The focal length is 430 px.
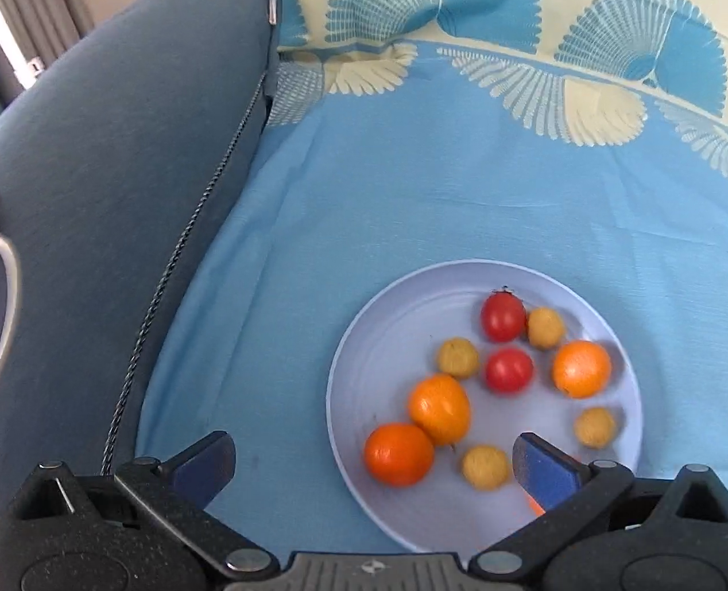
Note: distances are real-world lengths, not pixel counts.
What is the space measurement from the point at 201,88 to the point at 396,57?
24.4 cm

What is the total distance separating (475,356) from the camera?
10.13 inches

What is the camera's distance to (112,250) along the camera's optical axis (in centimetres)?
22.7

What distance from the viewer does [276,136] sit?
408 mm

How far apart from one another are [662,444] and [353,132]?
1.227ft

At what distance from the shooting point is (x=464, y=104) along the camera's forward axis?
40.7cm

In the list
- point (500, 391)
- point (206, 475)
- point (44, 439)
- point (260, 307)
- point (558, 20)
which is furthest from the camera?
point (558, 20)

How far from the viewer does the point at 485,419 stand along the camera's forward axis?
249mm

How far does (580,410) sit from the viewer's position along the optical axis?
244mm

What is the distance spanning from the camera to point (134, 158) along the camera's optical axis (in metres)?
0.246

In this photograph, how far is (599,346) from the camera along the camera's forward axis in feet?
0.800

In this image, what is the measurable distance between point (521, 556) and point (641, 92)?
607 millimetres

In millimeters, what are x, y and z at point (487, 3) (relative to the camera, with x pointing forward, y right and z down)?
(408, 141, -353)

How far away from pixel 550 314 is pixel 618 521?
20.6cm

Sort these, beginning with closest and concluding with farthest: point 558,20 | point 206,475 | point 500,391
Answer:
1. point 206,475
2. point 500,391
3. point 558,20

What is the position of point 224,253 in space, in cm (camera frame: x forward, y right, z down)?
(31.6, -10.7, -3.3)

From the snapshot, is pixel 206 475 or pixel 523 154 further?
pixel 523 154

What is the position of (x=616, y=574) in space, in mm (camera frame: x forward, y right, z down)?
(47, 39, 42)

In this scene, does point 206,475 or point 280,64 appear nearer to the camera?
point 206,475

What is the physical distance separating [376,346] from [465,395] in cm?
6.5

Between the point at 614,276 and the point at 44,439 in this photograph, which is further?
the point at 614,276

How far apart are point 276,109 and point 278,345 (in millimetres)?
296

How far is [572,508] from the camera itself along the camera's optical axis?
0.069 metres
